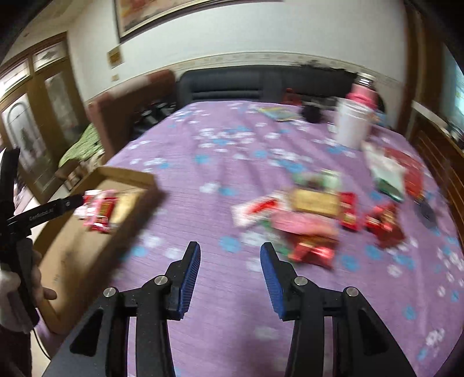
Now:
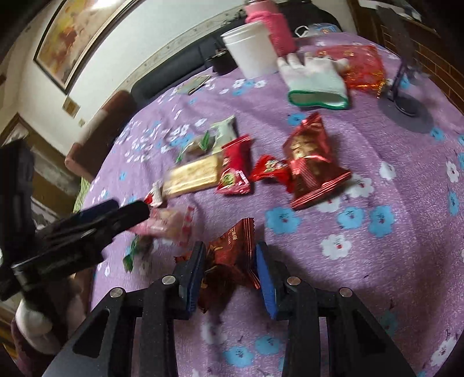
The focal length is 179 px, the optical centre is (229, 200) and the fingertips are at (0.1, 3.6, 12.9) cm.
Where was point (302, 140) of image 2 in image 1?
[390, 213]
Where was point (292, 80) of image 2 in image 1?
[376, 167]
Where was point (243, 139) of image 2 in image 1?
[354, 195]
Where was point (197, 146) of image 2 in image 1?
[316, 181]
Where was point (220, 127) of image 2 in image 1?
[336, 176]
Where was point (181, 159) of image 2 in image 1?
[299, 183]
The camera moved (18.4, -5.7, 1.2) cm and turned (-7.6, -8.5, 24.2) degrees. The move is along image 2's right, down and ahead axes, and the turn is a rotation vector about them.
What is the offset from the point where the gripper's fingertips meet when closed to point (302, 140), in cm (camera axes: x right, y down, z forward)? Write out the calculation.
Same point in image 1: (390, 213)
Lens distortion: too large to triangulate
Depth by eye ≈ 12.4 cm
Right of the camera ≈ 5.6 cm
Down from the camera ≈ -4.6 cm
Offset = (right, down, depth) - fingertips = (5.6, -4.6, 12.4) - (0.1, 3.6, 12.9) = (5.5, -8.2, -0.5) cm
Between the fingers? no
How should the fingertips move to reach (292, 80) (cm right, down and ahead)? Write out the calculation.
Same point in image 1: (376, 167)
Lens distortion: too large to triangulate
Depth by eye ≈ 19.4 cm
Right of the camera ≈ 8.6 cm
Down from the camera ≈ -16.5 cm
Offset = (right, down, depth) - fingertips = (8.6, -16.5, 19.4) - (0.1, 3.6, 12.9) = (8.5, -20.1, 6.5) cm
Between the fingers? no
